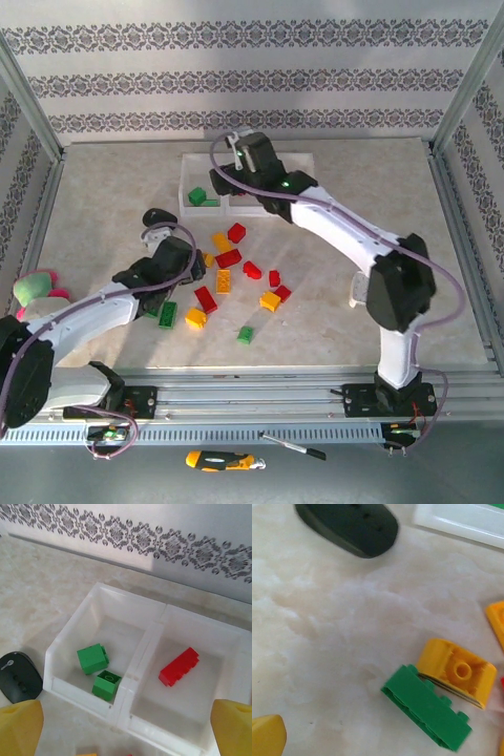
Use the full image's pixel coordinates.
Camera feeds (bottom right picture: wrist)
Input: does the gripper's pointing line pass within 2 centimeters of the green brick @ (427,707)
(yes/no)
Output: no
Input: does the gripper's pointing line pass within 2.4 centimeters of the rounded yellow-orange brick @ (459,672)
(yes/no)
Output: no
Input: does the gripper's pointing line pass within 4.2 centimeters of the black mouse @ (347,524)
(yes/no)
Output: no
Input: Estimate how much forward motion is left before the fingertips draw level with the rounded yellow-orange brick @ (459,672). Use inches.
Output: 3.1 inches
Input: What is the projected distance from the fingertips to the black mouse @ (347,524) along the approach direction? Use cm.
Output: 14.4 centimeters
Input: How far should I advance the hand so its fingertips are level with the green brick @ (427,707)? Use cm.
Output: 4.7 centimeters
